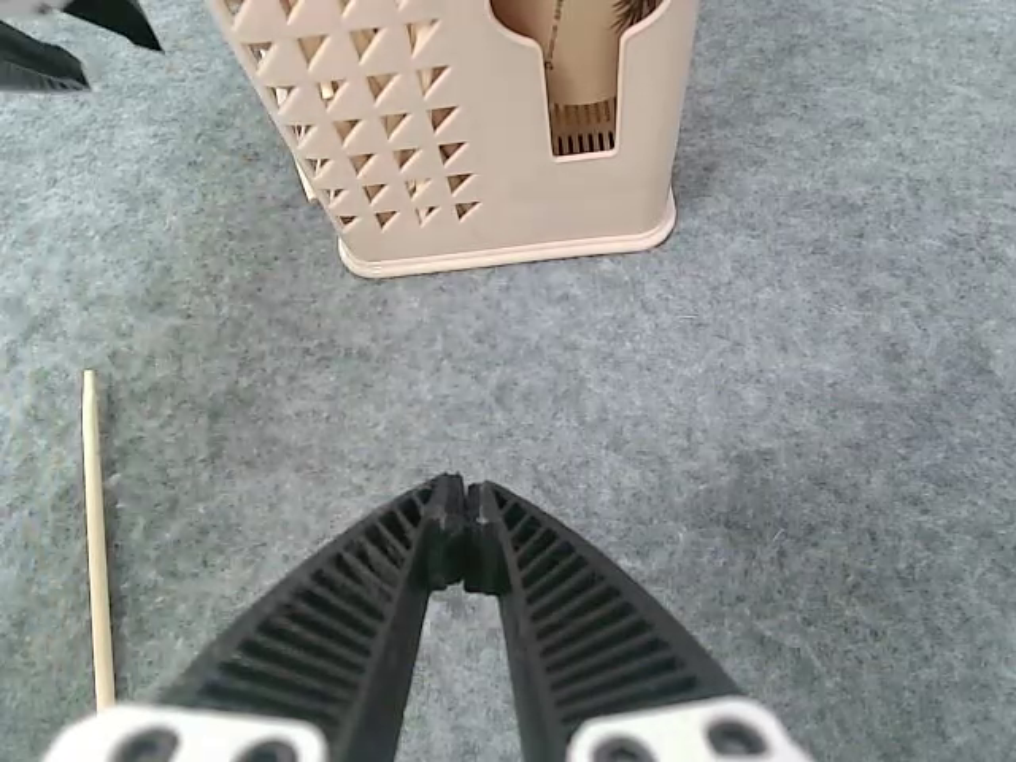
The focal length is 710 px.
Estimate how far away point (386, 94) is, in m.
0.22
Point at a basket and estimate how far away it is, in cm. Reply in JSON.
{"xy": [508, 159], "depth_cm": 25.0}
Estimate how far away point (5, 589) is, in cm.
26.2
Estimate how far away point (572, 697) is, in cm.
8.1
